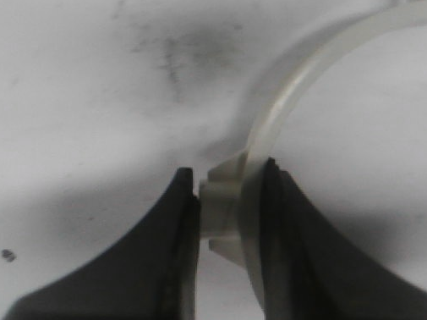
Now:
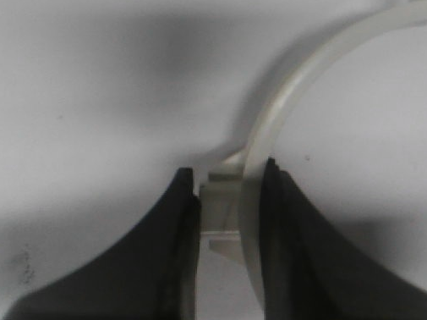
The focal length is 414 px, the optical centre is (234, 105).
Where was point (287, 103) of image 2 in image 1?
moved
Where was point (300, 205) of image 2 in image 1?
on the gripper
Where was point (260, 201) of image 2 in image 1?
moved
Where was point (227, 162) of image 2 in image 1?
moved
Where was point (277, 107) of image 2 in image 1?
moved
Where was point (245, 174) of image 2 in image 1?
moved
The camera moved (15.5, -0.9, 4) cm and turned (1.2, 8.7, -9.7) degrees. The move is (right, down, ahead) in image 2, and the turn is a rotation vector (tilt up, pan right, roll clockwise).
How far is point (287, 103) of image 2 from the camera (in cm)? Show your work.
In image 1: it moved, so can't triangulate
Depth by eye ≈ 13.0 cm
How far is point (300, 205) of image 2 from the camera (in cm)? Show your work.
In image 1: it moves with the camera, so can't triangulate
Depth by eye ≈ 10.1 cm
